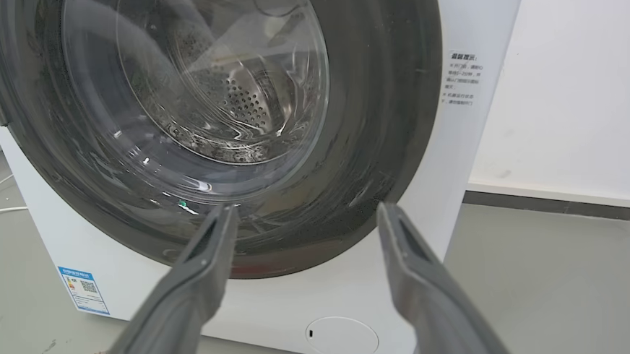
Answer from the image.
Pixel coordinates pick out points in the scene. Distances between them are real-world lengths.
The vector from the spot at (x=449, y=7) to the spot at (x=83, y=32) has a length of 15.4 inches.
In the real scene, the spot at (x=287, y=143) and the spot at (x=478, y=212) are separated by 31.7 inches, point to point.
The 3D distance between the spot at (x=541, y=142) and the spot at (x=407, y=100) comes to 32.5 inches.
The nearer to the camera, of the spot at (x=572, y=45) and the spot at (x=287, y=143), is the spot at (x=287, y=143).
